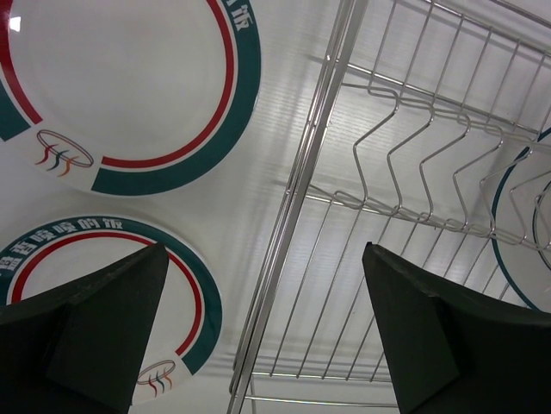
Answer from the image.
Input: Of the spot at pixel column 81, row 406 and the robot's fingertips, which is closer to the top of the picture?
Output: The robot's fingertips.
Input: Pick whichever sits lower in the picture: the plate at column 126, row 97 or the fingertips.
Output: The fingertips.
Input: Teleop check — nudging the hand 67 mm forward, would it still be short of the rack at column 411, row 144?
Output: Yes.
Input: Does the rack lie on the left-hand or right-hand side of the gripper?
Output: Right.
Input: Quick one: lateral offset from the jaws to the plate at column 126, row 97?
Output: Left: 106 mm.
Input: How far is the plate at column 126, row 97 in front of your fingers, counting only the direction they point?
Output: 145 mm.
